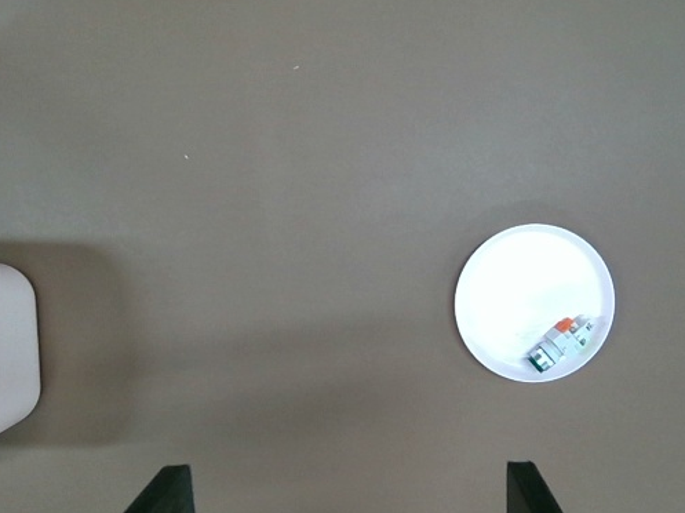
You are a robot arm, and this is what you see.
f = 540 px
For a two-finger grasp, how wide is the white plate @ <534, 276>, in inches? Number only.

7.2

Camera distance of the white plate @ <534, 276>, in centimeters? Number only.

62.7

